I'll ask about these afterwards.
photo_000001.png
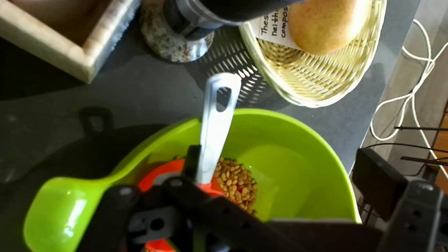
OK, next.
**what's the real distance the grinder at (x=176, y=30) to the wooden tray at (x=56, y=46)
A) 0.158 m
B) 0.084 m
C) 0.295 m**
B

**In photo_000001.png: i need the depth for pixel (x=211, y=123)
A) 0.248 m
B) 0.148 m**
B

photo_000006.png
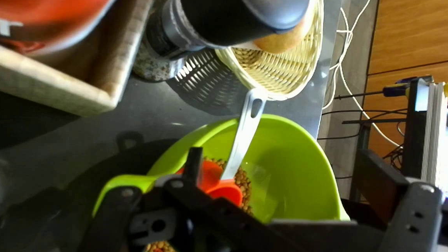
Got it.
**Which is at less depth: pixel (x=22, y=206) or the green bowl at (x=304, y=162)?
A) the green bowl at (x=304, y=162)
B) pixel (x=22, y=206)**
B

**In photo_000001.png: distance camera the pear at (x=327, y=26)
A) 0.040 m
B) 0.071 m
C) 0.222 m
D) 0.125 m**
C

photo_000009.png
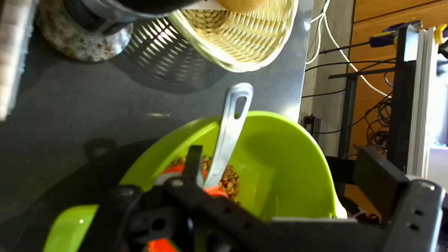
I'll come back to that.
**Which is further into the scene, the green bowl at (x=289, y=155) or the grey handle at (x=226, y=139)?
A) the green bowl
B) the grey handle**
A

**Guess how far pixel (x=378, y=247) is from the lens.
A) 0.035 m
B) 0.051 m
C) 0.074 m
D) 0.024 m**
C

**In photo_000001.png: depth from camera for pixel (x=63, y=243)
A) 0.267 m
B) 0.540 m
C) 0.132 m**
C

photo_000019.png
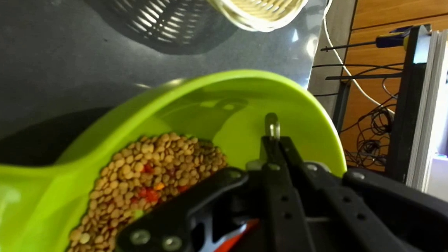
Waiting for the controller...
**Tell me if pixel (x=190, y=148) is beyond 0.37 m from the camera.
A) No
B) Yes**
A

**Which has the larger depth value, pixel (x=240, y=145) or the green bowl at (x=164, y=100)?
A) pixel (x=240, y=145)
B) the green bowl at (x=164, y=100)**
A

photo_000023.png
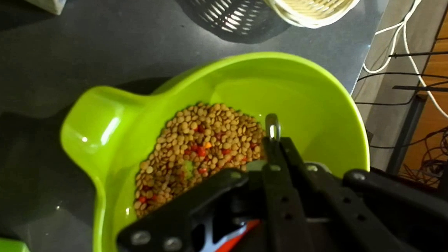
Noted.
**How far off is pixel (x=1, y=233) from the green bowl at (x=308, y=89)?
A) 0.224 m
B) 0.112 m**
A

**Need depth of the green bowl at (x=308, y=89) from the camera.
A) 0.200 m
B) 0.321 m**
A

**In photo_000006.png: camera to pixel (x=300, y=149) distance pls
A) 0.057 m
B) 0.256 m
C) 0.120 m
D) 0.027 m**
B

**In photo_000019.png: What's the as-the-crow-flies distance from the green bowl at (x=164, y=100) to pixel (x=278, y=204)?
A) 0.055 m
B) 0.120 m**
A

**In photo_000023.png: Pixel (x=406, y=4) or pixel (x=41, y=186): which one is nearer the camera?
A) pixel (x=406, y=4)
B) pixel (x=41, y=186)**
B

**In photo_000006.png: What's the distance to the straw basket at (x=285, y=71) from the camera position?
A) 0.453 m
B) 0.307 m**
B

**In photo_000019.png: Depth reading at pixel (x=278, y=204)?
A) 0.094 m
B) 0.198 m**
A

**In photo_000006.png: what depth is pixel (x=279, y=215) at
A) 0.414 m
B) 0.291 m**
B

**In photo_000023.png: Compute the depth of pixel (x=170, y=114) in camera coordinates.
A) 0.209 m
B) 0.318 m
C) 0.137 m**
A

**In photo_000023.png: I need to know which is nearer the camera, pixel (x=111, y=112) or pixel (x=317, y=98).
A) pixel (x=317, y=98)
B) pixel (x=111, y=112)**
B

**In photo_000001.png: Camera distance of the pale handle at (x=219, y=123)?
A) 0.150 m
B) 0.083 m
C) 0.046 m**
A

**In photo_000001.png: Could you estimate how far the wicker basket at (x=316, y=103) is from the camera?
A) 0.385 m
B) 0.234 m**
B

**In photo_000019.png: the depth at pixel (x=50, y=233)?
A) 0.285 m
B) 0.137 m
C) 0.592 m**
B

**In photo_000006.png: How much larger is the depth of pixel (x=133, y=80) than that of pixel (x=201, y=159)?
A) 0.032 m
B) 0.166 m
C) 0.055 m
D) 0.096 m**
D

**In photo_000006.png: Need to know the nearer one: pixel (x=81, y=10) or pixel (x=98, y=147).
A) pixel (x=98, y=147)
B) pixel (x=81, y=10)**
B

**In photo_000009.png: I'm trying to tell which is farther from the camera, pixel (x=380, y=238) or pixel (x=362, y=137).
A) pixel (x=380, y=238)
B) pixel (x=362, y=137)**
B

